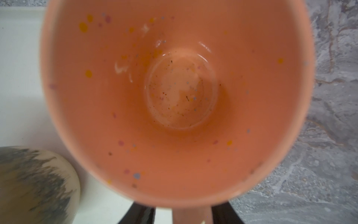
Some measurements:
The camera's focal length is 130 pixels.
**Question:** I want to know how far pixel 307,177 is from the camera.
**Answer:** 13.9 centimetres

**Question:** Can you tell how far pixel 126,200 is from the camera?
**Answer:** 14.2 centimetres

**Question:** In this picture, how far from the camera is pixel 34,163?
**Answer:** 9.9 centimetres

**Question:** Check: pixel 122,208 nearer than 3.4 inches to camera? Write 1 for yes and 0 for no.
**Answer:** 0

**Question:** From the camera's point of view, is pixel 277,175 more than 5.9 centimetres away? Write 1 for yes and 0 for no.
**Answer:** 1

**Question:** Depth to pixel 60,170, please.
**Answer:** 11.2 centimetres

